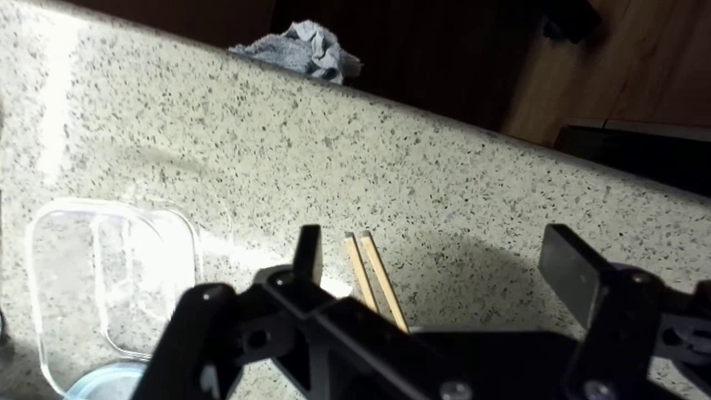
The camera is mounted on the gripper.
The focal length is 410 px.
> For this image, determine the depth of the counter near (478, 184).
The counter near (478, 184) sits about 33.4 centimeters away.
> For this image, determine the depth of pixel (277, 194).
Pixel (277, 194) sits about 36.0 centimeters away.
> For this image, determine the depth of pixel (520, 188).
Pixel (520, 188) sits about 32.9 centimeters away.
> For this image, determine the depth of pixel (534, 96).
Pixel (534, 96) sits about 108.0 centimeters away.
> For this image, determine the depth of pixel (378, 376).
Pixel (378, 376) sits about 7.7 centimeters away.
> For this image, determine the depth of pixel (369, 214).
Pixel (369, 214) sits about 35.2 centimeters away.
